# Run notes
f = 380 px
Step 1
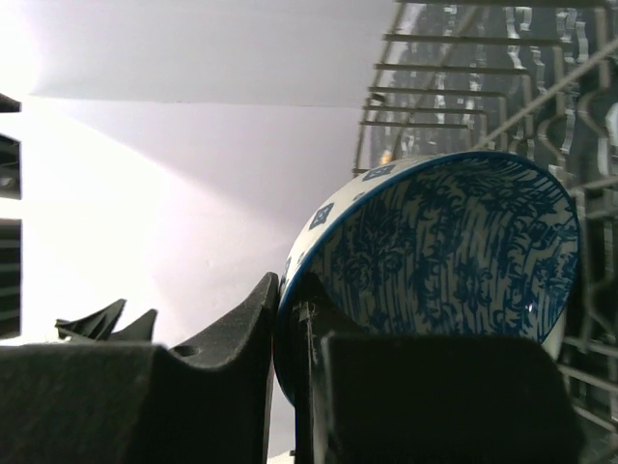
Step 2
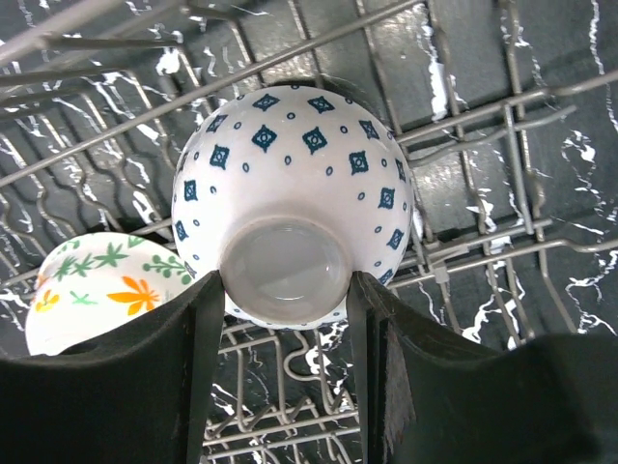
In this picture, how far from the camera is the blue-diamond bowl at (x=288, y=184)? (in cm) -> 13.4
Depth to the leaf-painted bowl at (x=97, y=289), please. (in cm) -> 19.9
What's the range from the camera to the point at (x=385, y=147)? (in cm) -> 15.3
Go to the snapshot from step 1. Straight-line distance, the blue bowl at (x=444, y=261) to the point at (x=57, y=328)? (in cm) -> 68.8
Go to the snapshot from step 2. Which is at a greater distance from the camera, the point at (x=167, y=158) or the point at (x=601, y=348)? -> point at (x=167, y=158)
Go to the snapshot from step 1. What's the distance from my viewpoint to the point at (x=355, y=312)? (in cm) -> 17.7
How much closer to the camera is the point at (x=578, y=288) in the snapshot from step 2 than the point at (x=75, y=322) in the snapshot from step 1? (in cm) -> 40.8
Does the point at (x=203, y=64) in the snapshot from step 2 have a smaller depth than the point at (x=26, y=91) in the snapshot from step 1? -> yes
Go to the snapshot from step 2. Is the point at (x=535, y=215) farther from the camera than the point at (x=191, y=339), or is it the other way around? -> point at (x=535, y=215)
